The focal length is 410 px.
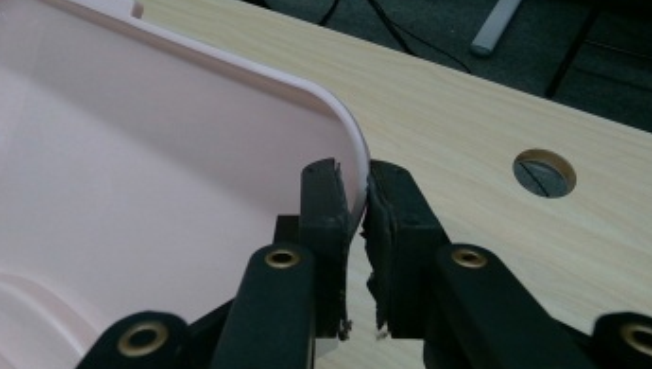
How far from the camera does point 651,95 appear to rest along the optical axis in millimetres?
1196

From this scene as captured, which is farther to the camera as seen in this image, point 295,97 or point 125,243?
point 125,243

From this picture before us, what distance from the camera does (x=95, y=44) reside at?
0.17m

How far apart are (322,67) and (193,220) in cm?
30.9

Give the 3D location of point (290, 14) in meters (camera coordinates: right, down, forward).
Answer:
(-0.138, -0.655, 1.548)

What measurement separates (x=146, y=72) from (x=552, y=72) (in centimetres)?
139.3

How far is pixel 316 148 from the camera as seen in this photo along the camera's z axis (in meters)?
0.13

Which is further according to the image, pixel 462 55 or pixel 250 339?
pixel 462 55

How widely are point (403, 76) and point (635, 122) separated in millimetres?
1076

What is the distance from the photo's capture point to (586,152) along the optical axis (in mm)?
355

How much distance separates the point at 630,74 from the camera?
1.24m

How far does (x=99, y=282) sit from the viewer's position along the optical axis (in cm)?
17.1

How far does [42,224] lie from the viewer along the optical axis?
0.593 ft

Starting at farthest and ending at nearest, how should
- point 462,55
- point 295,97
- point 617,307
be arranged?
point 462,55 → point 617,307 → point 295,97

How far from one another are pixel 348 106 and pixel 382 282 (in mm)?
327

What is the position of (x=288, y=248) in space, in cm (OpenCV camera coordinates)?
(-0.7, 1.1, 7.3)

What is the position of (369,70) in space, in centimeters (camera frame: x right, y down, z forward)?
(4.5, -11.8, 42.4)

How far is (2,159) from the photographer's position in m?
0.19

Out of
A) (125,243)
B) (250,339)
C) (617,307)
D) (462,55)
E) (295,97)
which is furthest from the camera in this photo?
(462,55)

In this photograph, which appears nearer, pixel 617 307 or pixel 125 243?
pixel 125 243

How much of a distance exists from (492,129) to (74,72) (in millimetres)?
329

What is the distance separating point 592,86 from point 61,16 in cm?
141.5

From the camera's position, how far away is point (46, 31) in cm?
17.5
